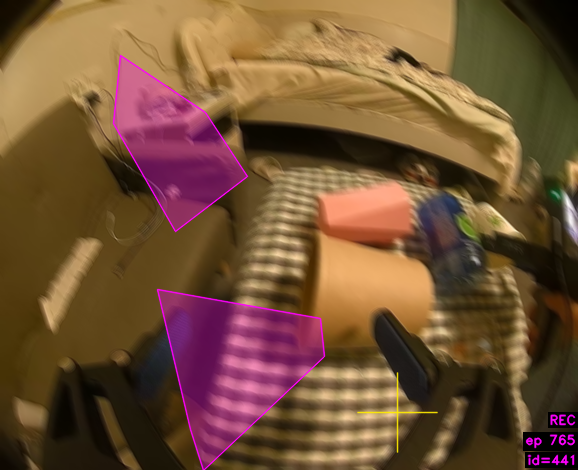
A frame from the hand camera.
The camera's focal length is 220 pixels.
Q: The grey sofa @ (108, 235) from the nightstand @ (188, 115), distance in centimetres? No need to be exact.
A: approximately 51 centimetres
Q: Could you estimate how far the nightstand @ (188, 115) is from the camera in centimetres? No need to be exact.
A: approximately 68 centimetres
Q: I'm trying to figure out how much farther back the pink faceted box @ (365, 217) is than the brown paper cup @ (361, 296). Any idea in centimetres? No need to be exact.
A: approximately 8 centimetres
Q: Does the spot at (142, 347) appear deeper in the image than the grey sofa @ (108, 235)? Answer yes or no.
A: no
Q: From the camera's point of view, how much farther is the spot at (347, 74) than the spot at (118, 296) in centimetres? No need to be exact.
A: approximately 42 centimetres
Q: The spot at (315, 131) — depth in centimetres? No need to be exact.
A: approximately 142 centimetres
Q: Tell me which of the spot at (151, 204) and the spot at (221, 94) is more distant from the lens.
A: the spot at (221, 94)
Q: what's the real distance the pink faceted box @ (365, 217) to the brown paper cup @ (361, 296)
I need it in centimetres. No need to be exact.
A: approximately 11 centimetres
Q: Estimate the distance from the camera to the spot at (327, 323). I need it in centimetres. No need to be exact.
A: approximately 12 centimetres
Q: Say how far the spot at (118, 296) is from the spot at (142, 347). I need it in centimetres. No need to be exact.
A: approximately 49 centimetres
